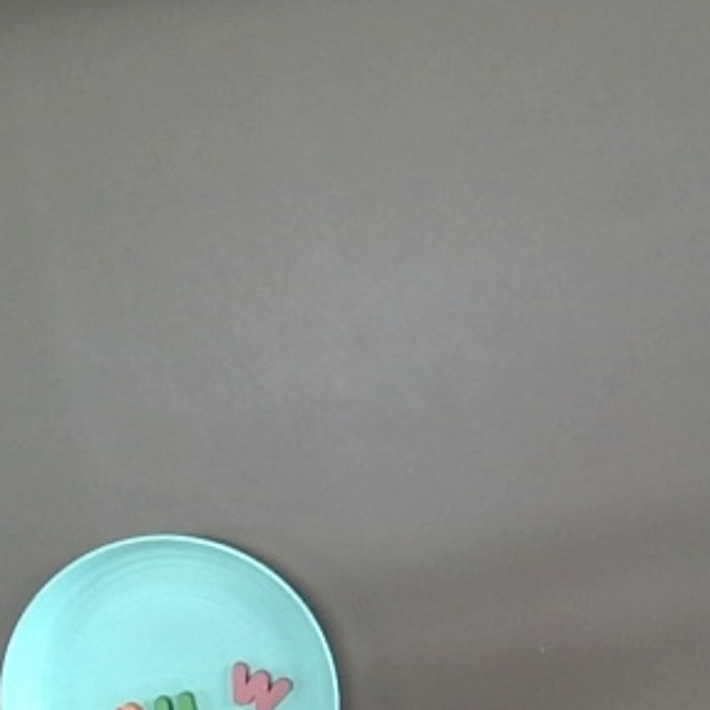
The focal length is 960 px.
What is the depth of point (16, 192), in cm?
56.6
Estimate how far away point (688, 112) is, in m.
0.56
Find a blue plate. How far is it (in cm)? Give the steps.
Location: (167, 691)
Edges: (1, 701), (338, 701)
Size in the image = 338 - 1 = 337 px
Real size ≈ 19.9 cm
Depth = focal length · real size / size in the image = 960 · 19.9 / 337 = 56.7 cm
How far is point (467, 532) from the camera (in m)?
0.57
